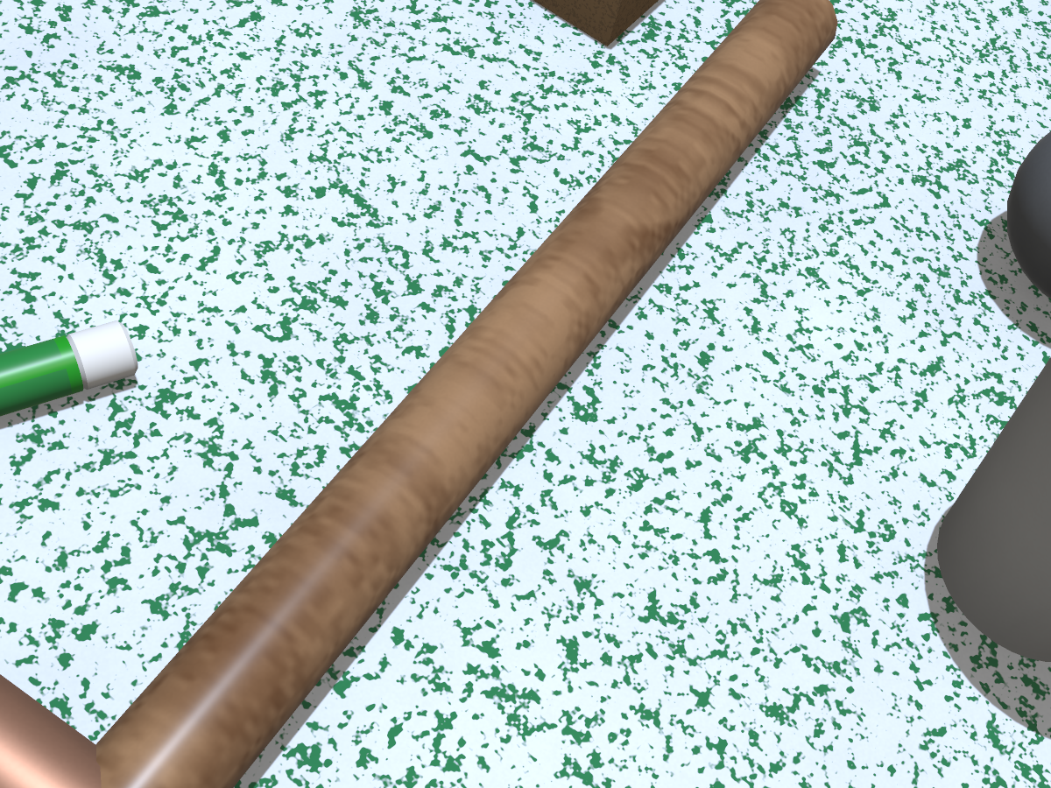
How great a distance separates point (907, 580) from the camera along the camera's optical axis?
325mm

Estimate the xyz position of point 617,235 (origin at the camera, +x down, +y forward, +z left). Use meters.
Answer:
(-0.038, 0.334, -0.022)

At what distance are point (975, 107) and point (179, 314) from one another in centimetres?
25.2

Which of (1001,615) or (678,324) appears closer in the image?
(1001,615)

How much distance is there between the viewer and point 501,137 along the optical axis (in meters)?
0.381

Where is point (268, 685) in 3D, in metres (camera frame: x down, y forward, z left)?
(0.054, 0.257, 0.048)

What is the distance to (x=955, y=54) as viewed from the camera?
439 millimetres

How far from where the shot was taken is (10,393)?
11.66 inches

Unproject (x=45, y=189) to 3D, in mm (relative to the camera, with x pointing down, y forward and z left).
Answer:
(-51, 341, 119)

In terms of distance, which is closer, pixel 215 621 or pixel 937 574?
pixel 215 621

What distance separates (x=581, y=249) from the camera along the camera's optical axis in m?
0.329

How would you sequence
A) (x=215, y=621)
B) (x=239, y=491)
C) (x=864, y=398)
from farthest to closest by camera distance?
1. (x=864, y=398)
2. (x=239, y=491)
3. (x=215, y=621)

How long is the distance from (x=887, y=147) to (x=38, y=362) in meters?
0.248

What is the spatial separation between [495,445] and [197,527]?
0.067m

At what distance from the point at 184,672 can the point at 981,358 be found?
0.739 ft

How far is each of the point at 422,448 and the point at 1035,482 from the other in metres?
0.126

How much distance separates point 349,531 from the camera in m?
0.276

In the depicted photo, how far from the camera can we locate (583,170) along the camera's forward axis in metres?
0.380

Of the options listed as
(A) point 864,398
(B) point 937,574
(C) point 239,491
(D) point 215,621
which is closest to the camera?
(D) point 215,621

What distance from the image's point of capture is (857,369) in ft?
1.175

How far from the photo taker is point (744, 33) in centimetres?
38.8

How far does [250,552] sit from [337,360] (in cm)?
5.5
